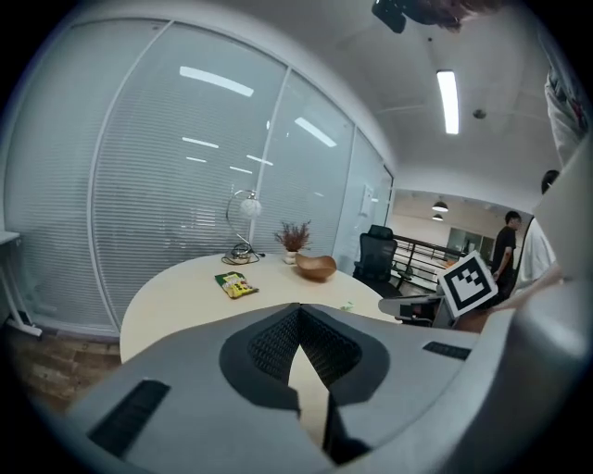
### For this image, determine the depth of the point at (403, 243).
314.0 cm

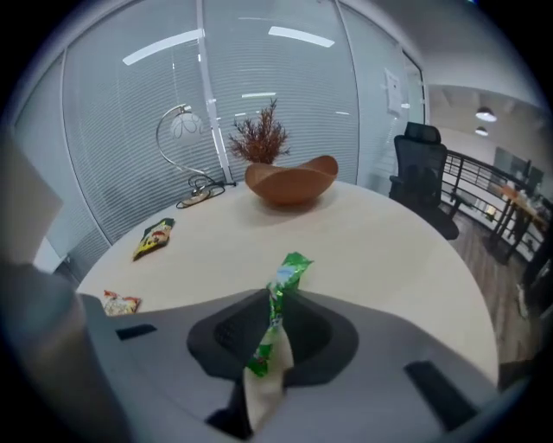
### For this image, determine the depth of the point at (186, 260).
20.0 cm

